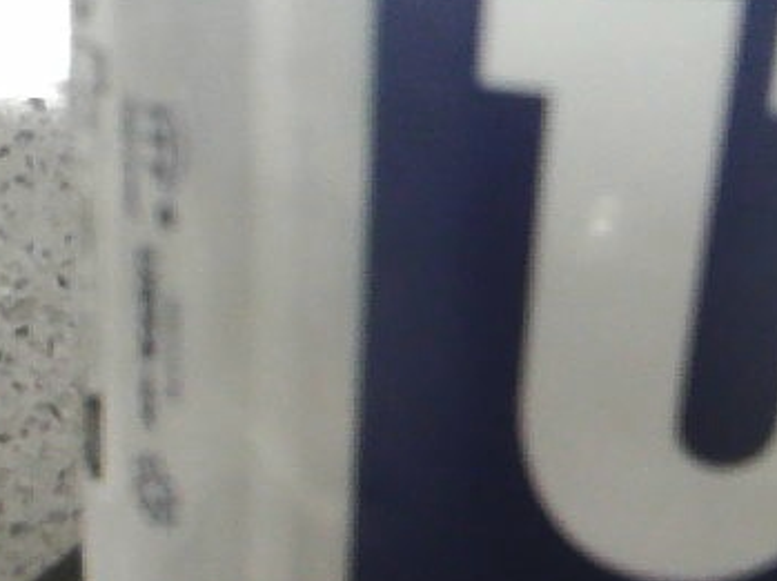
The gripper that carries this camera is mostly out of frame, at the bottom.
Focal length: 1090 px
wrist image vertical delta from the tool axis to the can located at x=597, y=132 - Up: 5.9 centimetres.
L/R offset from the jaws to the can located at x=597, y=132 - Right: 0.2 centimetres.
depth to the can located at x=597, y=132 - 5.0 centimetres.
